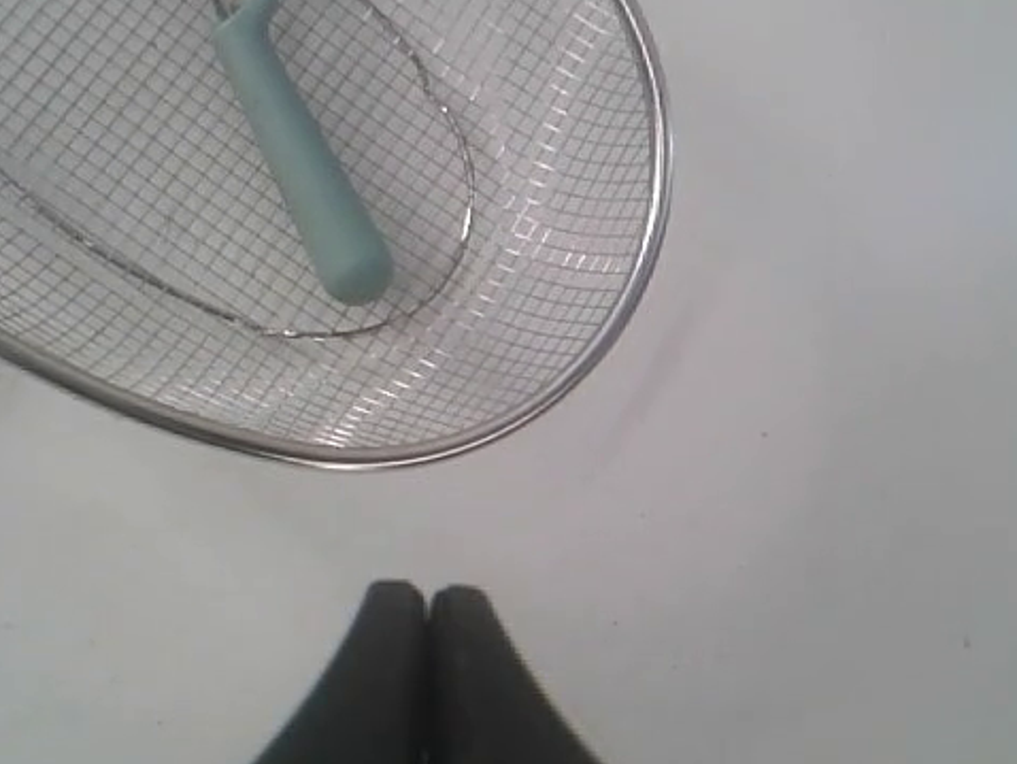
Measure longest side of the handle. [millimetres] 100
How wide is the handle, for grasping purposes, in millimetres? 20
